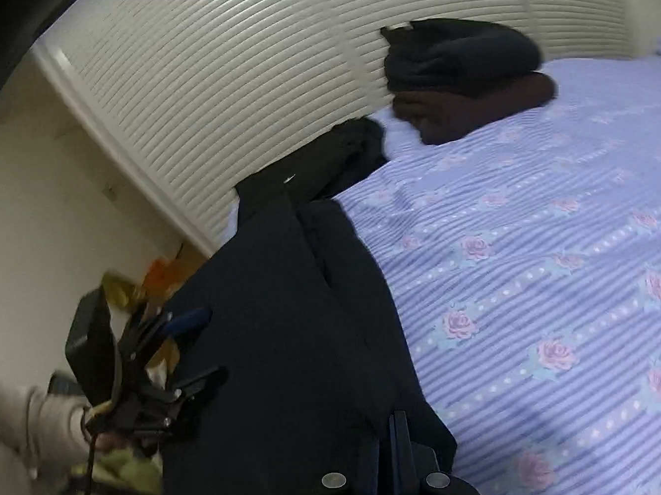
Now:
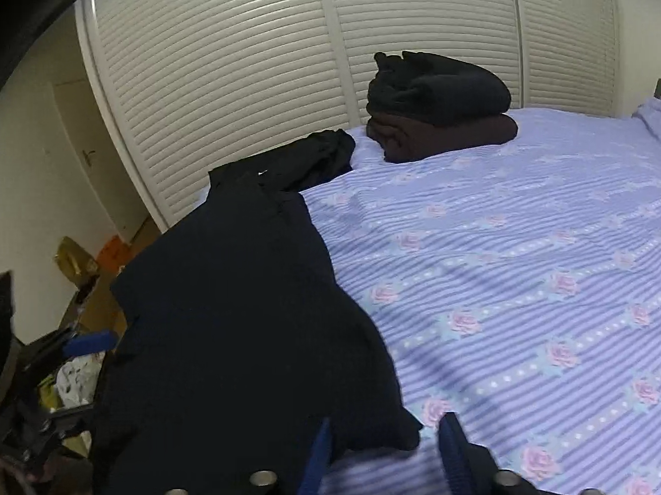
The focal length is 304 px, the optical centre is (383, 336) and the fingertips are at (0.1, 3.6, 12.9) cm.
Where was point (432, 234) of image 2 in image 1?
[501, 236]
